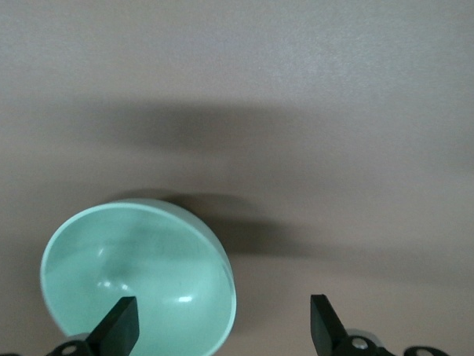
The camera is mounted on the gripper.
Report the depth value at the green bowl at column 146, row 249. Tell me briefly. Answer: The green bowl at column 146, row 249 sits about 248 millimetres away.
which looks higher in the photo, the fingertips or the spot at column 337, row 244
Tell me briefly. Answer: In the photo, the spot at column 337, row 244 appears higher than the fingertips.
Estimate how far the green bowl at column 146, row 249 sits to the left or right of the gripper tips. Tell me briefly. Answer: Best guess: 69 millimetres left.
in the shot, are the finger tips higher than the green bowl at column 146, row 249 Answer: No.
